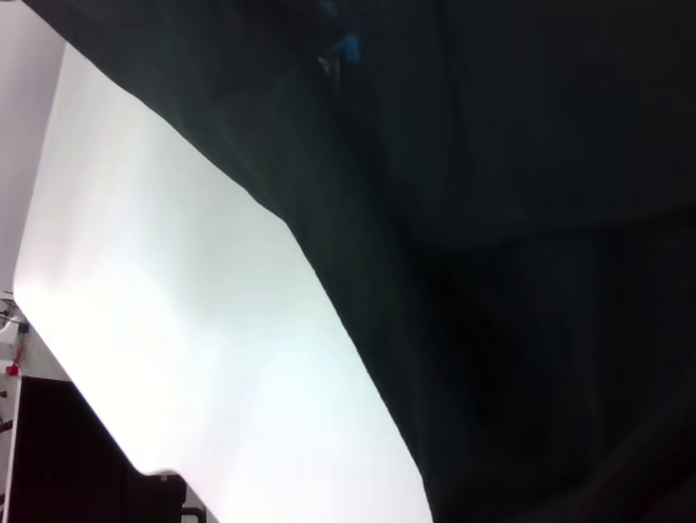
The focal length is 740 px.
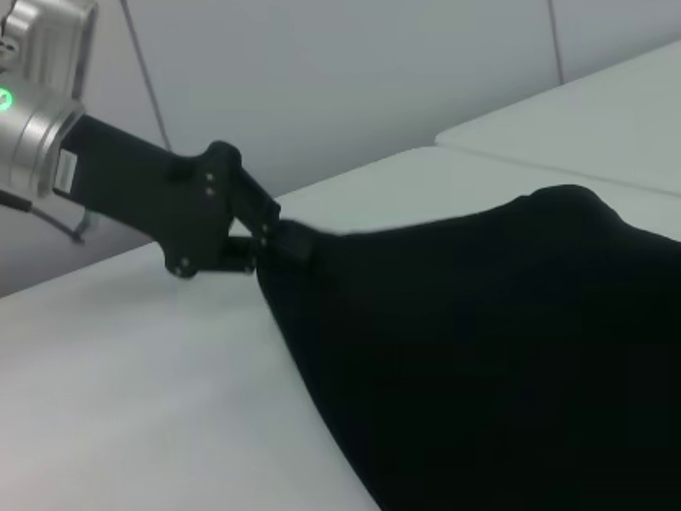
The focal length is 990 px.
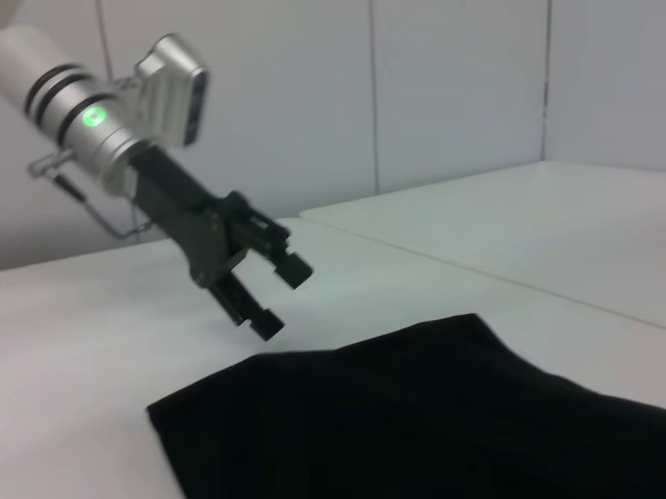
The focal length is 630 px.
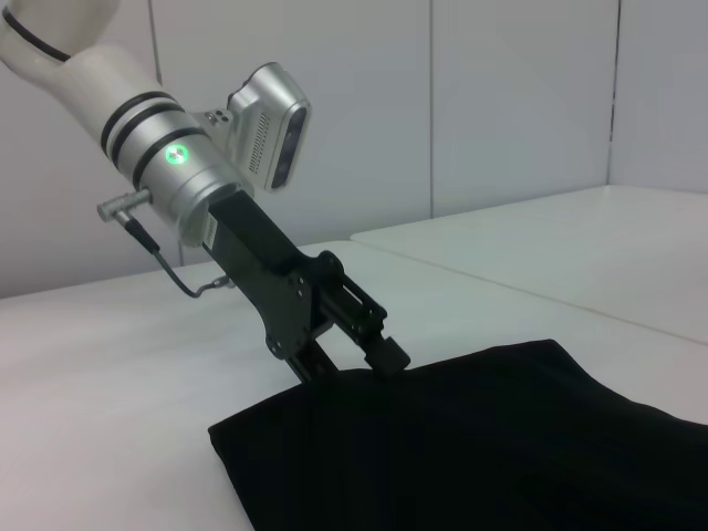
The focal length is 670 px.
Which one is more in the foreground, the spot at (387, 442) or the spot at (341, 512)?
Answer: spot at (341, 512)
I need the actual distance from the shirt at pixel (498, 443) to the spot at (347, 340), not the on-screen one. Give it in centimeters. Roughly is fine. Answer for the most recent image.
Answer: 21
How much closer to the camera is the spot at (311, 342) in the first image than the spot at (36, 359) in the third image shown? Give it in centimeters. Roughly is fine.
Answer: 17
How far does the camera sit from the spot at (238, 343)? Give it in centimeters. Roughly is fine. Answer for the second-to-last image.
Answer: 51
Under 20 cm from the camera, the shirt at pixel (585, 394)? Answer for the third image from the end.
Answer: nope
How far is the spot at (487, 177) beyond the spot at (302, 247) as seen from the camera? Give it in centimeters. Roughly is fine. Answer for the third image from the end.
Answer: 15
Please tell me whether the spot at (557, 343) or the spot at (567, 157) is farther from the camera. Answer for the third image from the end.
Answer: spot at (567, 157)
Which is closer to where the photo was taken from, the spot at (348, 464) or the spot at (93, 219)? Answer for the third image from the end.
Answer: spot at (348, 464)
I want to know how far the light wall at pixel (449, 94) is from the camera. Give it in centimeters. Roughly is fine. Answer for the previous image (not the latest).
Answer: 110
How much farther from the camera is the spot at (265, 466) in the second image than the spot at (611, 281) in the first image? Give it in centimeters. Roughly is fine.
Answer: 23
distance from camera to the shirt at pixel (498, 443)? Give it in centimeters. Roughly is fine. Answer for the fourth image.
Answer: 37
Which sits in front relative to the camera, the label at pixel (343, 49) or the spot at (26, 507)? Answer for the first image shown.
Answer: label at pixel (343, 49)
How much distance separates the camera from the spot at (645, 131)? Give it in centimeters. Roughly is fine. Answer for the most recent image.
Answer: 117
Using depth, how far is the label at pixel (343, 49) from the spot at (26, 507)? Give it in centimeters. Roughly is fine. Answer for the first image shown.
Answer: 55
